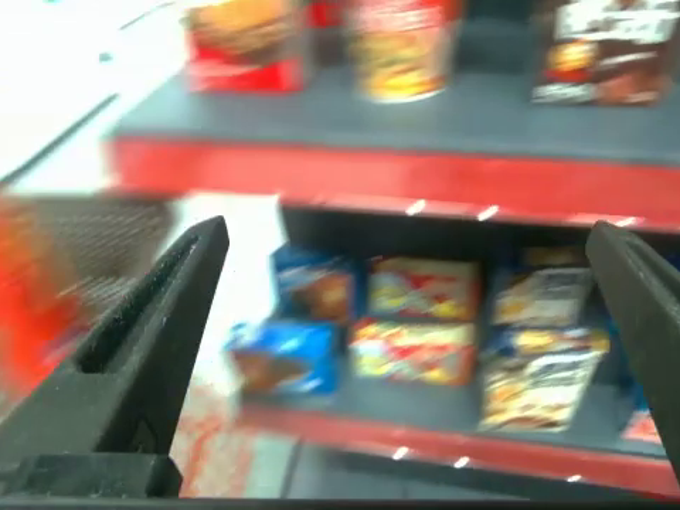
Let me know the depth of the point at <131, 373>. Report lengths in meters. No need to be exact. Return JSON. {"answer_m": 0.08}
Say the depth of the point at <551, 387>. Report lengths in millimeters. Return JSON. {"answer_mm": 520}
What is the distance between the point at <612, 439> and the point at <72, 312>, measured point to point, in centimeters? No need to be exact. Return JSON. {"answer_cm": 60}
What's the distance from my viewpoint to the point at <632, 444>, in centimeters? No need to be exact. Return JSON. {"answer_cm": 56}
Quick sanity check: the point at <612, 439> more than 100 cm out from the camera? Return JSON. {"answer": false}
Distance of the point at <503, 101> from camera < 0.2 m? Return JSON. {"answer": false}
